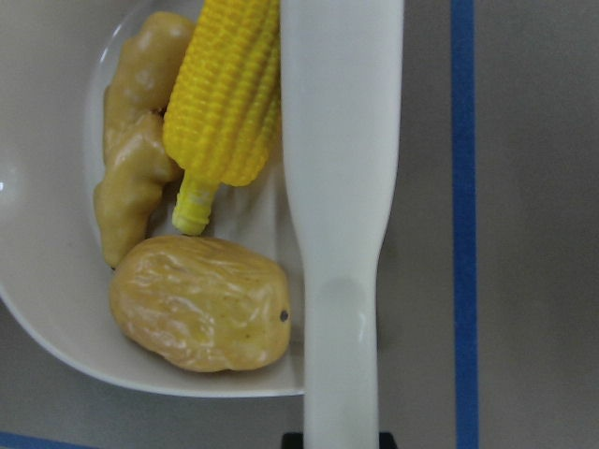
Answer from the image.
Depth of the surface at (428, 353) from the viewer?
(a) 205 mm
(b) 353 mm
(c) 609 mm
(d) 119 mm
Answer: a
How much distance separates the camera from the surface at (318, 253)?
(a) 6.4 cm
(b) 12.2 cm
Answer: b
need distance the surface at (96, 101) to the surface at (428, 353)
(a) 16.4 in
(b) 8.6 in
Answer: b
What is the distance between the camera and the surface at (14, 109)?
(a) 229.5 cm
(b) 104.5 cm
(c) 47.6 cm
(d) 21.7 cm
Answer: d
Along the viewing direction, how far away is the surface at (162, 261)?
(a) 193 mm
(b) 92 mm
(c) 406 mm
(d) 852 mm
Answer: a
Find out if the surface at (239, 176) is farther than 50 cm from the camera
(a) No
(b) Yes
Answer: a
